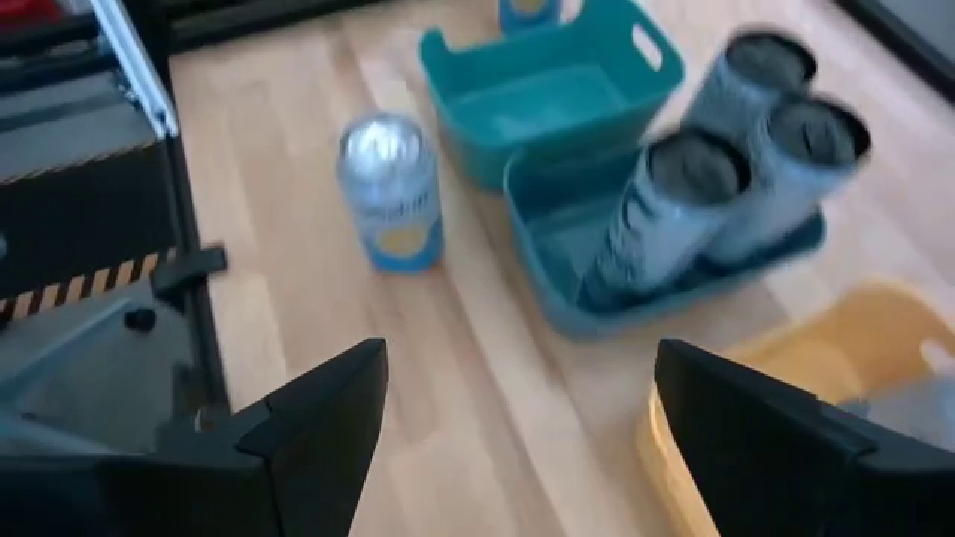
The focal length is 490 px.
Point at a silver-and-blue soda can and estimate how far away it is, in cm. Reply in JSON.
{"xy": [391, 190], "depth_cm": 30.7}
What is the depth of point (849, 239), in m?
0.416
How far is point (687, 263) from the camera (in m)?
0.293
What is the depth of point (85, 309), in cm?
130.0
